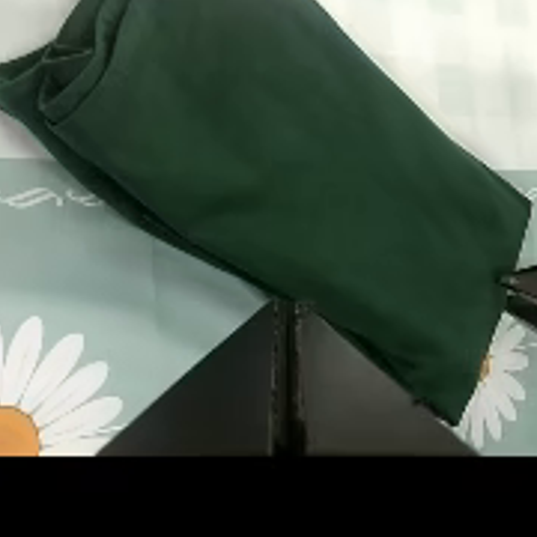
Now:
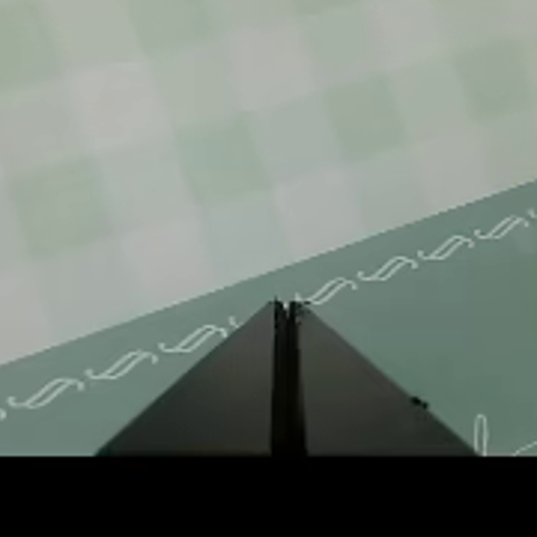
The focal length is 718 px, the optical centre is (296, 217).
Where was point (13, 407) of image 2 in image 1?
out of view
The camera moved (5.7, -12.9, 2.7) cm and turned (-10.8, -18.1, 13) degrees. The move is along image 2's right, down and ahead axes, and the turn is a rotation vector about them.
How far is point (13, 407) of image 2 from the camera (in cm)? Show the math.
Match in image 1: out of view, so can't triangulate
Estimated depth ≈ 31.9 cm
